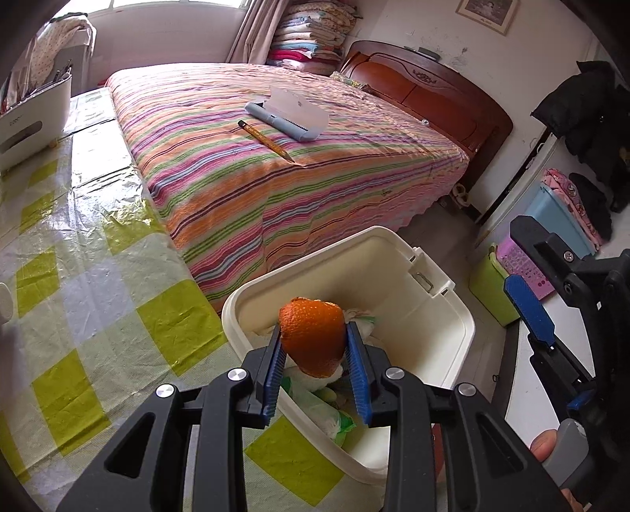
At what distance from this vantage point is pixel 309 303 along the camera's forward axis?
10.8 cm

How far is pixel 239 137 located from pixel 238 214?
15.5cm

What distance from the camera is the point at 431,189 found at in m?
0.962

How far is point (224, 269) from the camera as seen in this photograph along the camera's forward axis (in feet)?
0.824

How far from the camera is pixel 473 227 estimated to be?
1671mm

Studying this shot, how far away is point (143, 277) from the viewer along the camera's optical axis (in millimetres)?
144

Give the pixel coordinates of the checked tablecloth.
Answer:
(99,295)

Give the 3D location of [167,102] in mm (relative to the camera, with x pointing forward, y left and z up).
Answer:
(366, 327, 365)

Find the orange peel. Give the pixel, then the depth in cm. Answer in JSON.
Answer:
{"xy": [313, 335], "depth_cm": 9.8}

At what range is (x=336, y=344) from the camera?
10.4cm

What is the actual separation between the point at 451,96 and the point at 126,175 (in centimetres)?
218.8

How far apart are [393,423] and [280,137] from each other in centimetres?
38.5

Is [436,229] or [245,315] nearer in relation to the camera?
[245,315]

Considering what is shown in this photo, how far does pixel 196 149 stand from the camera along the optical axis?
267mm

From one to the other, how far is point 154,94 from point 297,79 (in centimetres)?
88.9

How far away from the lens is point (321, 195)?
36.5cm

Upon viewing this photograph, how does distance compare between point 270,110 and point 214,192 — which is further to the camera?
point 270,110

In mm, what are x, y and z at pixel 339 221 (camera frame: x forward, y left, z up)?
(479, -49, 93)

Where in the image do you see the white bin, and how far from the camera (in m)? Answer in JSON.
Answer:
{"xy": [433, 335], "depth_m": 0.263}

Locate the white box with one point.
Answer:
[32, 118]

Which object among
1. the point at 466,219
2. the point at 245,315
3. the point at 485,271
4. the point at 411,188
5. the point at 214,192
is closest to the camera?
the point at 245,315
